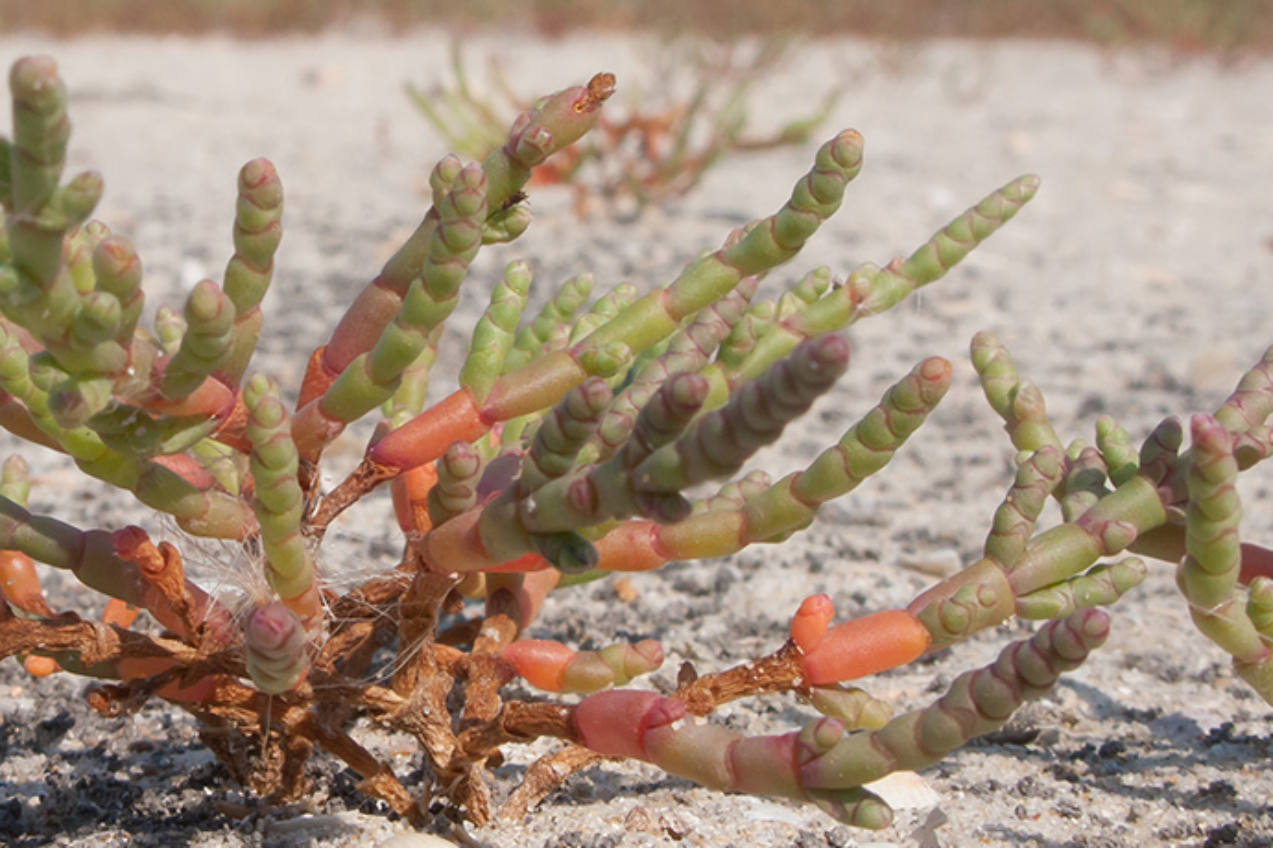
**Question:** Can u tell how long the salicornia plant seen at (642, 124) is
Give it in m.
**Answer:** 0.17 metres

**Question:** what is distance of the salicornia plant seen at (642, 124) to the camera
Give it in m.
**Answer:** 1.28 metres

